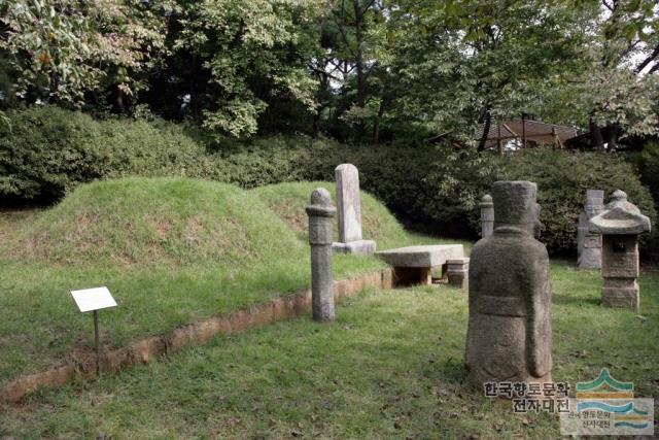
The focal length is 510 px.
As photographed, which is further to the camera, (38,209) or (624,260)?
(38,209)

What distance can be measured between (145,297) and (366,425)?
134 inches

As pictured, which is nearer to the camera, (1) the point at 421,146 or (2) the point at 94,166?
(2) the point at 94,166

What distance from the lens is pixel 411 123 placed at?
16891mm

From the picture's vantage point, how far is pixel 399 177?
15664 millimetres

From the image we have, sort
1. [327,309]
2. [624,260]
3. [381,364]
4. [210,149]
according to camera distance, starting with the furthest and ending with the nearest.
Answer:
1. [210,149]
2. [624,260]
3. [327,309]
4. [381,364]

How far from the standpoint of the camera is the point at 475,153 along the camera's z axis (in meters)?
14.3

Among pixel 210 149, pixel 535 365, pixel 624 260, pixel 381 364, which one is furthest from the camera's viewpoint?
pixel 210 149

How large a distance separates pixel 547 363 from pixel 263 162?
1270 centimetres

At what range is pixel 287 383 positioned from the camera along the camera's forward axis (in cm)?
439

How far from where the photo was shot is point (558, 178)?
12797 millimetres

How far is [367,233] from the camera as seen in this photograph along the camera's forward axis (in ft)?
39.9

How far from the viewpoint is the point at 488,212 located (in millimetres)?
11195

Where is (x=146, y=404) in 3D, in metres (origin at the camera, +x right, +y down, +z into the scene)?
(-1.44, 1.46, 4.00)

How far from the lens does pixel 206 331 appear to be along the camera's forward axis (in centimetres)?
541

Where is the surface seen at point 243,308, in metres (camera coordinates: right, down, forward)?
(-1.00, 1.03, 5.91)

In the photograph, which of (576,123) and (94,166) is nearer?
(94,166)

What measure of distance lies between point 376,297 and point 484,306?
12.7ft

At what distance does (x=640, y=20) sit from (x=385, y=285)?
541cm

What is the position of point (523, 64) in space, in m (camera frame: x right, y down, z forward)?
(5.20, -4.17, 13.55)

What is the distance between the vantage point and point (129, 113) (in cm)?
1608

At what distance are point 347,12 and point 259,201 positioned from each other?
11.4m

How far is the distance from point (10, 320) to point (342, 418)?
3.64 metres
